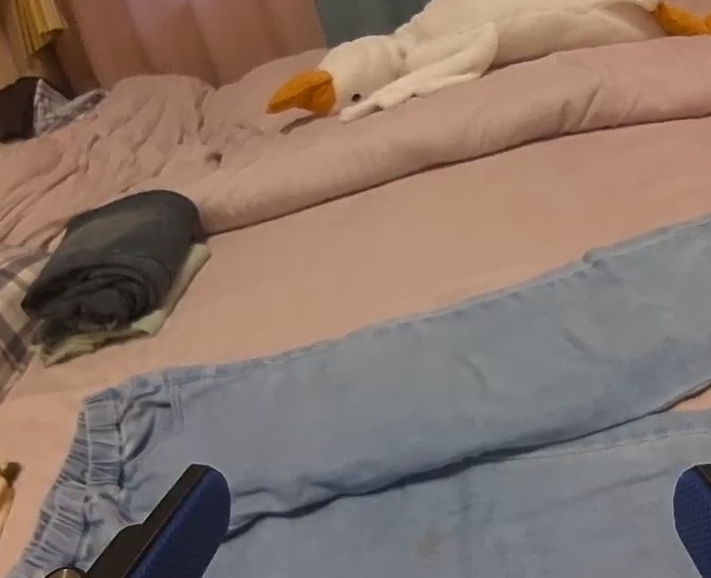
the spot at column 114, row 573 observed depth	7.4 centimetres.
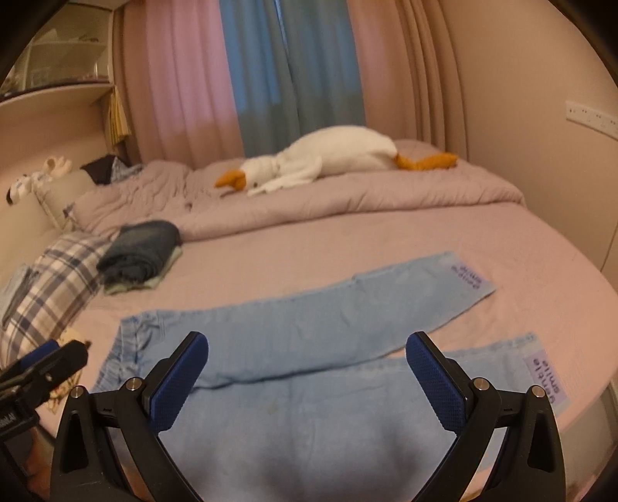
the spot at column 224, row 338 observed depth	34.2 centimetres.
